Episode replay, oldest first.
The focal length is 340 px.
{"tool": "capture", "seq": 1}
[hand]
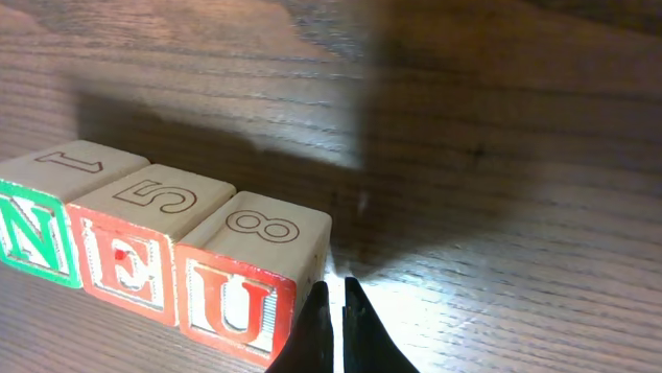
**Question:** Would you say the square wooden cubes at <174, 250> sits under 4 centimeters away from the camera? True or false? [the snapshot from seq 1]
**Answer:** False

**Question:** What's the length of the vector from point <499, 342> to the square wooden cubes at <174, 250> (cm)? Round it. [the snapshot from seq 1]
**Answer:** Around 9 centimeters

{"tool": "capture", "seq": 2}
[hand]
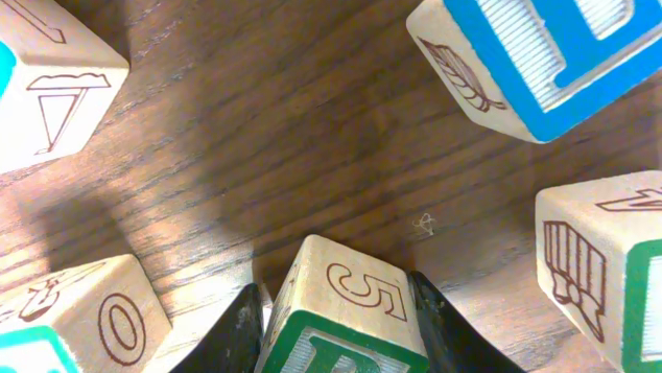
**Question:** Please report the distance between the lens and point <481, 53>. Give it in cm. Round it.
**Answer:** Around 5 centimeters

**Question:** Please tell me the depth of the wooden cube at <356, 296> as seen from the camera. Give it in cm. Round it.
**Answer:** Around 7 centimeters

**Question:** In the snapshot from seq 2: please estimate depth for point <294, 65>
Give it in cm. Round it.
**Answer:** Around 8 centimeters

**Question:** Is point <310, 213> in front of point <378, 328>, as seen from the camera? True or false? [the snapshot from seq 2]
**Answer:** False

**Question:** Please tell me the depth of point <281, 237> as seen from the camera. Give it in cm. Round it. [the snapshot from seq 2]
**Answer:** Around 9 centimeters

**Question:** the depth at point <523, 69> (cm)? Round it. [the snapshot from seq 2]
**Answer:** Around 5 centimeters

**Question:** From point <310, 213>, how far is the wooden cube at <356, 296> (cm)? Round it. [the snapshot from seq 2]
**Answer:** Around 3 centimeters

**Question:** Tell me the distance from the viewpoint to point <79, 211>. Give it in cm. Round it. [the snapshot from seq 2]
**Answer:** Around 9 centimeters

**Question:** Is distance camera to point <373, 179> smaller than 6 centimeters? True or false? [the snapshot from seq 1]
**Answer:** False

